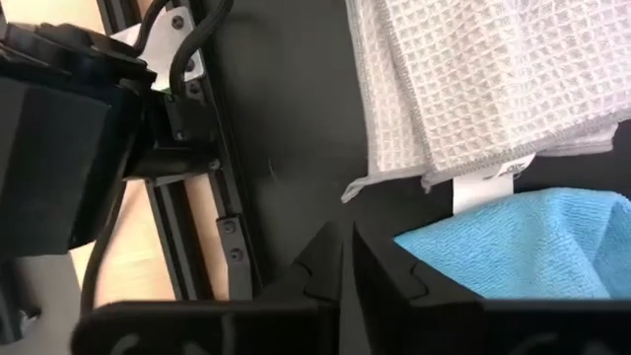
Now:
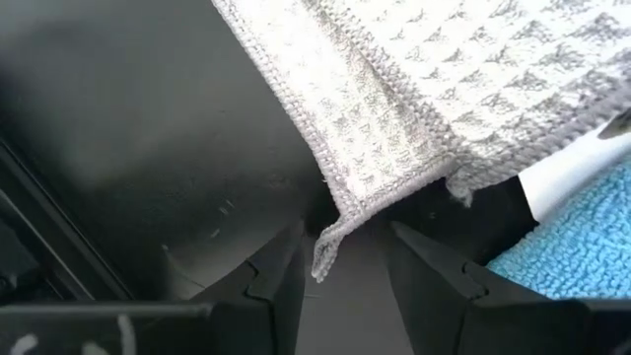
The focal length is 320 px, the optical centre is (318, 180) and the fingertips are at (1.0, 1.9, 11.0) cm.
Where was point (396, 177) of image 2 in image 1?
[401, 168]
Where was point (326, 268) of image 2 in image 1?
[352, 194]
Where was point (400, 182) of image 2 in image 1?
[401, 171]
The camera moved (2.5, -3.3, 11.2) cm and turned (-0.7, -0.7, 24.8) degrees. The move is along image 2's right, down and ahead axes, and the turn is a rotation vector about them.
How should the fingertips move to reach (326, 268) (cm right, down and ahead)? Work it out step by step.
Same point in image 1: (352, 194)
Lens distortion: small
Corrected for the turn = (352, 194) rotated by (0.7, 0.7, -24.8) degrees = (358, 174)
Disparity in y = 174 - 268 = -94 px
Pixels from centre = 174 - 180 = -6 px
Depth = (focal length · move down - pixels from centre · move ahead) / disparity = (320 · (-3.3) - (-6) · 11.2) / (-94) = (-1056 - (-67.2)) / (-94) = -988.8 / (-94) = 10.5 cm
Right of the camera = (x - centre x) · depth / focal length = (326 - 318) · 10.5 / 320 = 0.3 cm
Down from the camera = (y - centre y) · depth / focal length = (268 - 180) · 10.5 / 320 = 2.9 cm
Offset = (right, down, depth) - fingertips = (0.3, 2.9, 10.5) - (1.0, 1.9, 11.0) = (-0.7, 1.0, -0.5) cm
If I closed now, would that point be between the fingertips? yes
